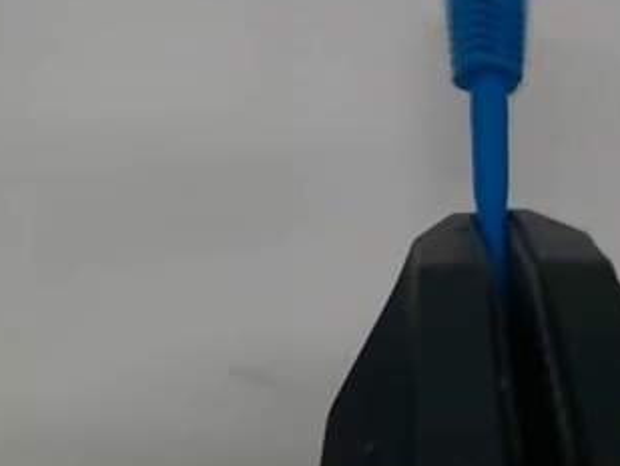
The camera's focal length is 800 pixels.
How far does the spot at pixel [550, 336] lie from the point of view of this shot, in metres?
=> The camera is 0.067 m from the spot at pixel [550, 336].
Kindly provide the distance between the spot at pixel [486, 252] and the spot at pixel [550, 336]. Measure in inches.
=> roughly 0.6 in
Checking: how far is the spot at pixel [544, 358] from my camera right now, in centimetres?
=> Its depth is about 6.7 cm.
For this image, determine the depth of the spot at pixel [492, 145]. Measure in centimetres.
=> 9.3 cm from the camera.
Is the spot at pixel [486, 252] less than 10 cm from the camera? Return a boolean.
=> True
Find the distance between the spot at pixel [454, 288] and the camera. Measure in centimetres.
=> 7.2 cm or so.
